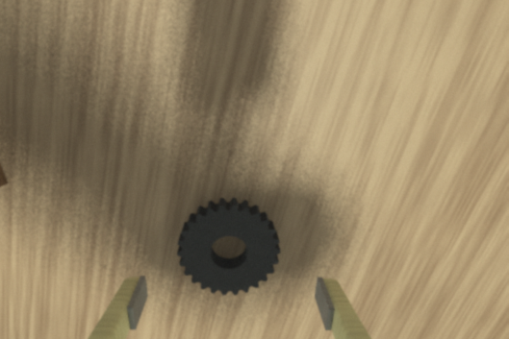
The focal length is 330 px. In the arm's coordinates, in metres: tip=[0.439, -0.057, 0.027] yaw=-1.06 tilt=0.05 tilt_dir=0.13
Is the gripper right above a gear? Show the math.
Gear: pixel (222, 267)
Going straight down, the gripper lands at: (230, 229)
Gap right in the image: about -0.004 m
Gap up in the image: about -0.013 m
Image right, in the arm's axes = (cos(yaw), sin(yaw)) = (cos(-1.06), sin(-1.06)) = (0.489, -0.872)
Image up, in the arm's axes = (-sin(yaw), cos(yaw)) = (0.872, 0.489)
Move = gap right * image right + gap up * image up = -0.004 * (0.489, -0.872) + (-0.013) * (0.872, 0.489) = (-0.013, -0.003) m
Goal = tip + move = (0.439, -0.057) + (-0.013, -0.003) = (0.426, -0.060) m
Length of the move = sqrt((-0.013)^2 + (-0.003)^2) = 0.013 m
Lined up (within 0.02 m)? 0.013 < 0.02, so yes
